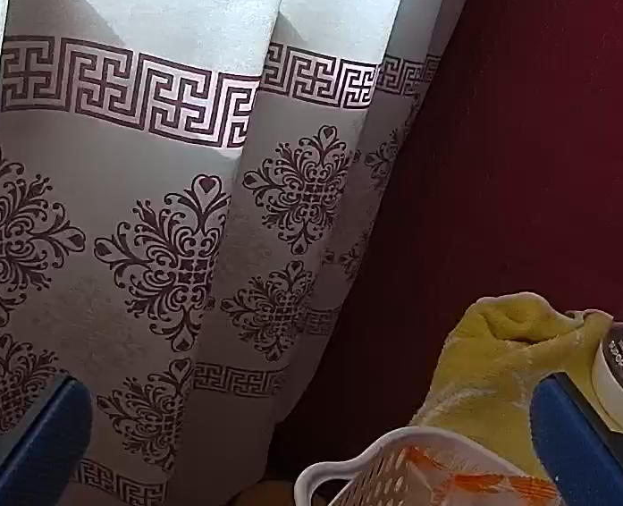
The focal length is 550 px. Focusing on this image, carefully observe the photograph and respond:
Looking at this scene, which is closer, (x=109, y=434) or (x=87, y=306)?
(x=87, y=306)

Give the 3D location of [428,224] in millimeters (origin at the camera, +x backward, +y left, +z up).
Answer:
(-968, -209, 49)

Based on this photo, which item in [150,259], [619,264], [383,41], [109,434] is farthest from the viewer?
[619,264]

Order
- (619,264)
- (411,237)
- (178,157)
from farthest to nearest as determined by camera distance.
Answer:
(411,237) > (619,264) > (178,157)

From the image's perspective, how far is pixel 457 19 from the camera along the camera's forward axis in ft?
2.826

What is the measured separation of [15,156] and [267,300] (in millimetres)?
371

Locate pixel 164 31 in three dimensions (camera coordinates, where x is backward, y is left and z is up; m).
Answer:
(-0.309, 0.090, 0.135)

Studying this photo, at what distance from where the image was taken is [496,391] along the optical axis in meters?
0.399

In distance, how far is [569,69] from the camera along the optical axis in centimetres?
81.1

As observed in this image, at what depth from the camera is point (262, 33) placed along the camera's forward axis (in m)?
0.327

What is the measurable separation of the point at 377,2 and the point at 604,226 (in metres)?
0.565

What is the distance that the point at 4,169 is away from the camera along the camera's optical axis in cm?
32.0

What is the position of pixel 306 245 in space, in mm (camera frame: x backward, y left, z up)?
(-619, 6, 9)

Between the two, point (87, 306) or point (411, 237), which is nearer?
point (87, 306)

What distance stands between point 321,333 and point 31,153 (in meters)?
0.628

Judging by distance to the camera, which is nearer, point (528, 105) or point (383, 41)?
point (383, 41)

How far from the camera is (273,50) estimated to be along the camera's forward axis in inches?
19.95

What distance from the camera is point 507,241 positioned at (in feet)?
2.964

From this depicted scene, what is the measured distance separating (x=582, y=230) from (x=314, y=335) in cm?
47.9

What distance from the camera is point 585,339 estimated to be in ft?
1.556

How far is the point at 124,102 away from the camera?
329 millimetres

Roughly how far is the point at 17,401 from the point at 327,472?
1.108ft

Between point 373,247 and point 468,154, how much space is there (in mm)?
252
